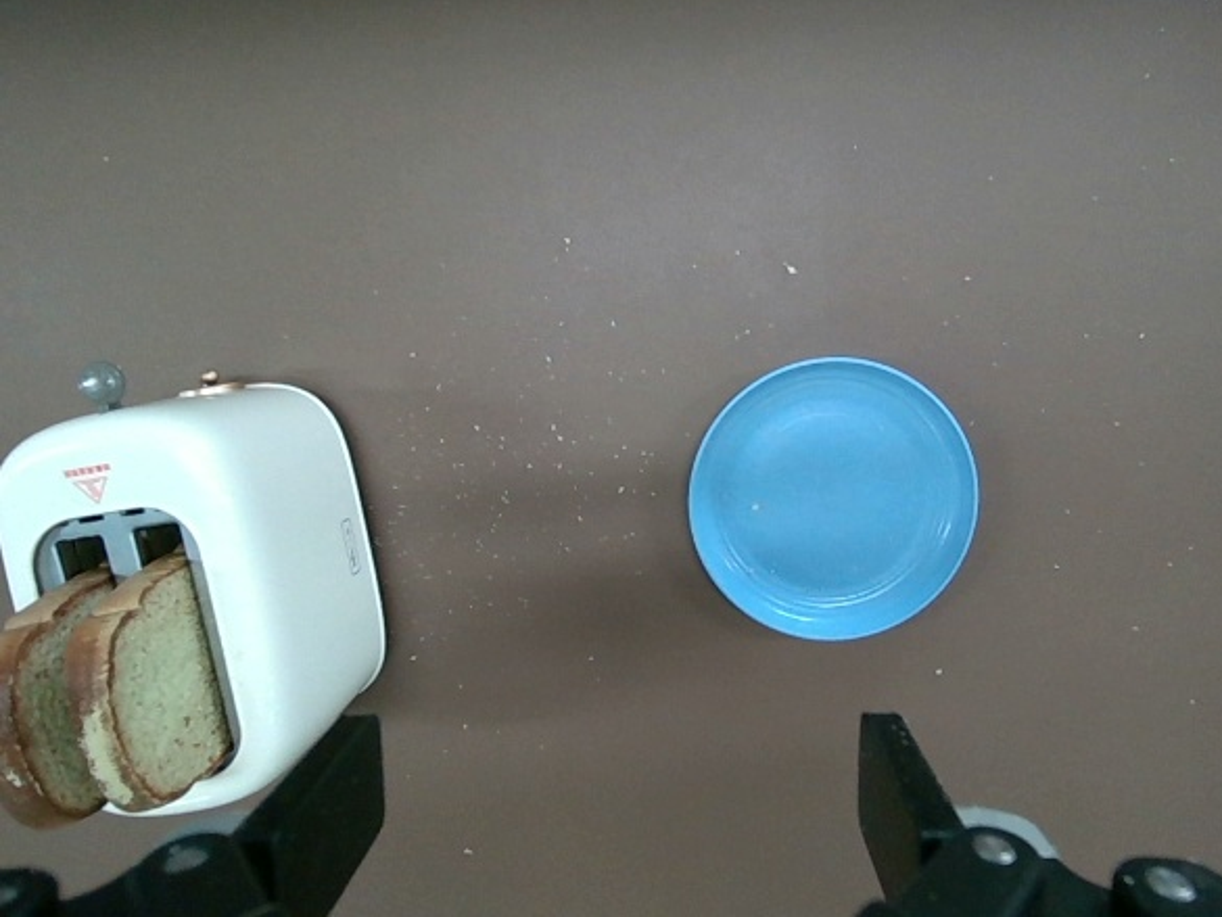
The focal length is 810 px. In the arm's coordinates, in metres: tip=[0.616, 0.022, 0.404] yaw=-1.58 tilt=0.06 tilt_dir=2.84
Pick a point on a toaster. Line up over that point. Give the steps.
Toaster: pixel (283, 544)
Where the gripper would land: (671, 428)
Error right in the image: about -0.217 m
Error up in the image: about -0.044 m
Image right, in the arm's axes = (cos(yaw), sin(yaw)) = (cos(-1.58), sin(-1.58)) = (-0.009, -1.000)
Image up, in the arm's axes = (-sin(yaw), cos(yaw)) = (1.000, -0.009)
Move = error right * image right + error up * image up = -0.217 * (-0.009, -1.000) + (-0.044) * (1.000, -0.009) = (-0.042, 0.217) m
Goal = tip + move = (0.616, 0.022) + (-0.042, 0.217) = (0.574, 0.239) m
Length of the move = sqrt((-0.042)^2 + 0.217^2) = 0.221 m
Lined up to begin with (within 0.02 m)? 0.221 >= 0.02, so no
